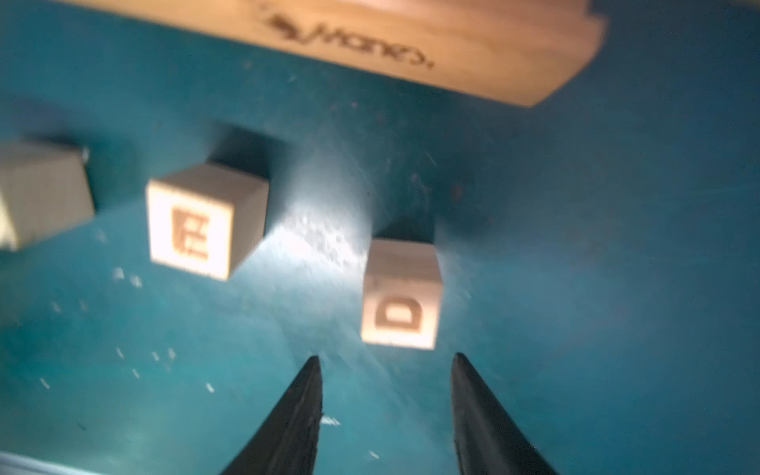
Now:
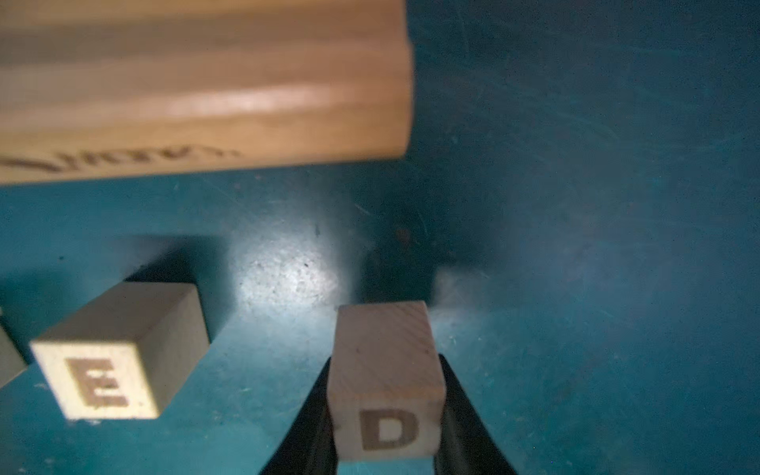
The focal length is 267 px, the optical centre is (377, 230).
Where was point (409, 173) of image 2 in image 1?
[479, 140]
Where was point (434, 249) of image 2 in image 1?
[478, 212]
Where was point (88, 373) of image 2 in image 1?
[186, 224]
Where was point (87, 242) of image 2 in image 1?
[186, 118]
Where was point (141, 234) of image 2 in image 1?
[235, 125]
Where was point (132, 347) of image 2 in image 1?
[231, 209]
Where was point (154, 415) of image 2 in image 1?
[225, 277]
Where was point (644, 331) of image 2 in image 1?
[620, 330]
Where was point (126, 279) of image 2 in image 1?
[211, 160]
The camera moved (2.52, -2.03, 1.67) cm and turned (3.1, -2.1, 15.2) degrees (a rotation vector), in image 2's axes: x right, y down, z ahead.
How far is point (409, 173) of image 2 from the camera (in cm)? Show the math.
Same point in image 1: (479, 140)
Lens distortion: small
Corrected for the turn = (479, 140) rotated by (-3.1, 2.1, -15.2) degrees = (463, 130)
Parallax in x = 463 − 409 = 54 px
Pixels from centre = 463 − 377 = 86 px
Depth = (focal length × move right − pixels from centre × move ahead) ÷ parallax = (267 × 2.52 − 86 × 1.67) ÷ 54 = (672.84 − 143.62) ÷ 54 = 529.22 ÷ 54 = 9.8 cm
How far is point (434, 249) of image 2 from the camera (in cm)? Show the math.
Same point in image 1: (478, 212)
Lens distortion: small
Corrected for the turn = (478, 212) rotated by (-3.1, 2.1, -15.2) degrees = (482, 199)
Parallax in y = 199 − 249 = -50 px
Pixels from centre = 199 − 230 = -31 px
Depth = (focal length × move down − pixels from centre × move ahead) ÷ parallax = (267 × (-2.03) − (-31) × 1.67) ÷ (-50) = (-542.01 − (-51.77)) ÷ (-50) = -490.24 ÷ (-50) = 9.8 cm
